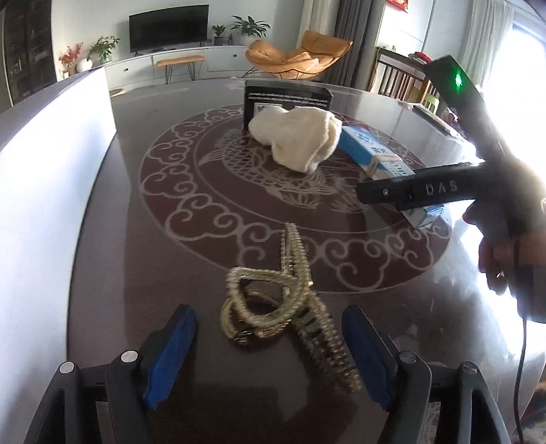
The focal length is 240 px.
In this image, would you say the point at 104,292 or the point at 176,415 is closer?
the point at 176,415

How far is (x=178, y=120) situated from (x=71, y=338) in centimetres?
28.8

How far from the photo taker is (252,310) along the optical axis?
127 mm

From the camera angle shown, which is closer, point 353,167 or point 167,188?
point 167,188

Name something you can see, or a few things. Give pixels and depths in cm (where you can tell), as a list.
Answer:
- dark patterned table (180, 217): 16.8 cm
- white panel (40, 171)
- black box (287, 94): 24.3 cm
- cream knitted cloth (299, 136): 19.4 cm

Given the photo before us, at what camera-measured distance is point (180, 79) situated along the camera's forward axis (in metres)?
2.170

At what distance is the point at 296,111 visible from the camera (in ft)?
0.660

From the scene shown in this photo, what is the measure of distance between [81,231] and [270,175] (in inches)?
6.84

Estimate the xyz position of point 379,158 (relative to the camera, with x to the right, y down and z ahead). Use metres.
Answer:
(0.107, -0.066, 0.218)

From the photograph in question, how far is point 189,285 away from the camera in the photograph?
0.433ft

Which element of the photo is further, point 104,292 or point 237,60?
point 237,60

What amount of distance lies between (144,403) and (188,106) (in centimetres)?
38.2

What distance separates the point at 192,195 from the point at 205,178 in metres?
0.024

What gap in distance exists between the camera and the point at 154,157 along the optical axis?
221 millimetres

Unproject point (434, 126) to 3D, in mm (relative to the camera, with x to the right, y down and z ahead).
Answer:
(446, -277, 512)

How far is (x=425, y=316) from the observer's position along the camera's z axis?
0.132 metres

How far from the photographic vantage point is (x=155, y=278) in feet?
0.432

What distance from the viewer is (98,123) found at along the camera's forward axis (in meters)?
0.200
